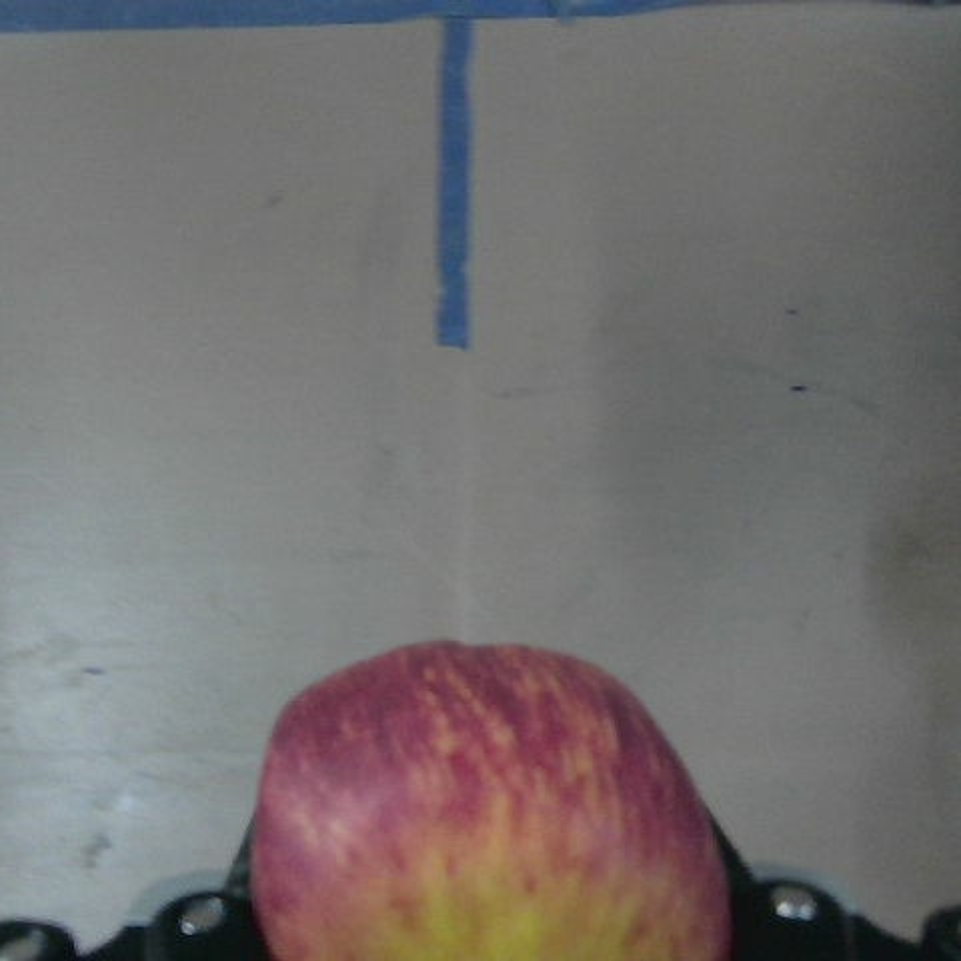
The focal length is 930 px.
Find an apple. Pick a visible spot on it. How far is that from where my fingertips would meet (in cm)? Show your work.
Where the fingertips would meet: pixel (473, 818), depth ≈ 16.0 cm
Apple: pixel (469, 801), depth ≈ 11.5 cm
Forward = object depth − fingertip depth = 11.5 − 16.0 = -4.5 cm
Right of the fingertips ≈ -0.4 cm
Down from the fingertips ≈ -1.8 cm
Straight-line distance = √(forward² + right² + down²) = √((-4.5)² + (-0.4)² + (-1.8)²) = 4.9 cm
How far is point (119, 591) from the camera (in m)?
0.295
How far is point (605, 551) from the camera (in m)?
0.294
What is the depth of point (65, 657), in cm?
29.7
